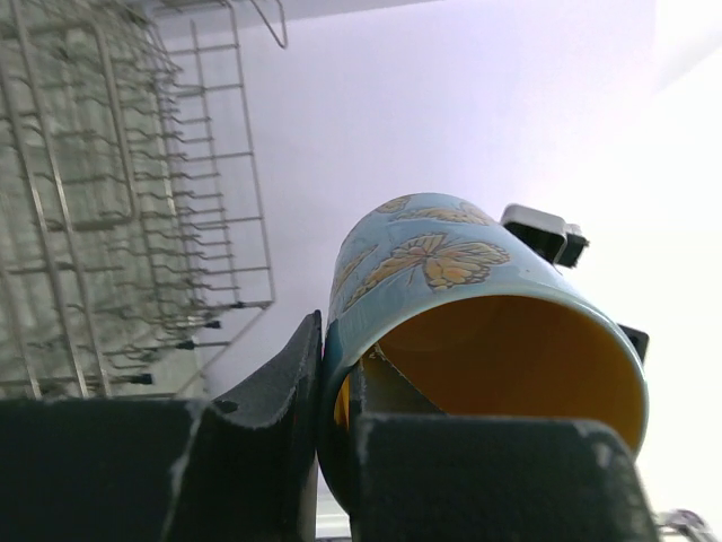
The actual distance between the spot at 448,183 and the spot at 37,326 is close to 65.3 cm.
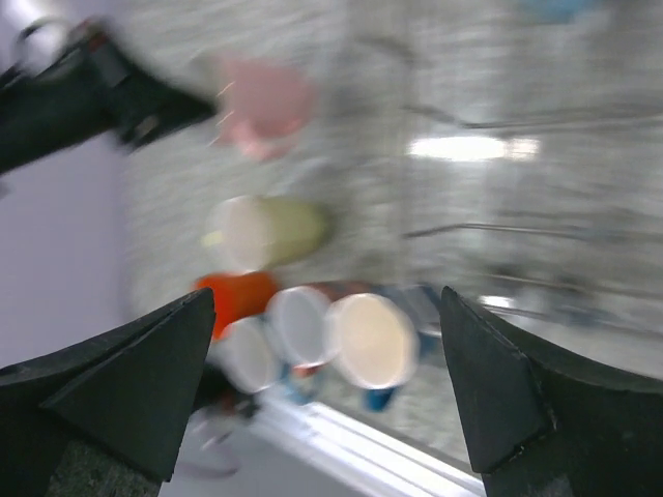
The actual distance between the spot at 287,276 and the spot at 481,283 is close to 25.9 cm.
